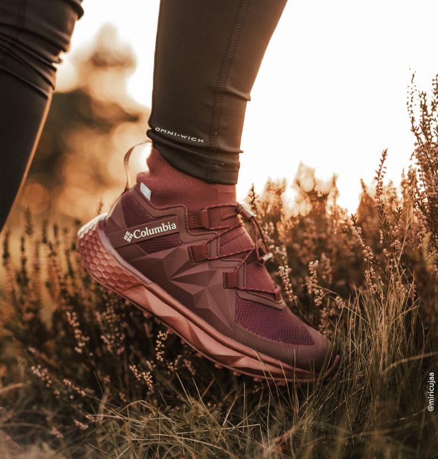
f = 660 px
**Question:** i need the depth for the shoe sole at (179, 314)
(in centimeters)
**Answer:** It's 63.6 centimeters away.

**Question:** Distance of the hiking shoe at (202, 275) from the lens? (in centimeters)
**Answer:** I'd estimate 64.1 centimeters.

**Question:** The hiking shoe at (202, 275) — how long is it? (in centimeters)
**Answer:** My estimate is 25.8 centimeters.

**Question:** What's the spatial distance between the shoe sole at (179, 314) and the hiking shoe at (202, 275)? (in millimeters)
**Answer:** ~44 millimeters

